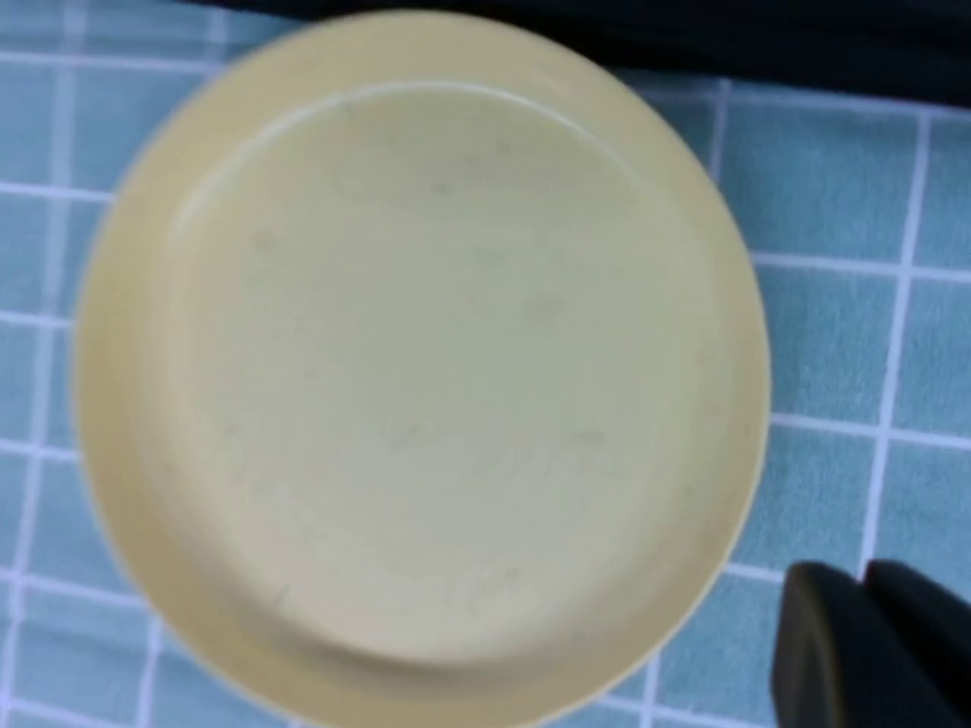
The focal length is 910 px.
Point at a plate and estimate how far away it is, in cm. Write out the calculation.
Position in the image: (419, 364)
Opposite edges: (75, 370), (768, 370)
Apparent size = 768 - 75 = 693 px
True size: about 20.0 cm
Distance = focal length * true size / apparent size = 910 * 20.0 / 693 = 26.3 cm
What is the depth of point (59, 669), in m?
0.30
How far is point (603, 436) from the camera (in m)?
0.26
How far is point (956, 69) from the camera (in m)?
0.23
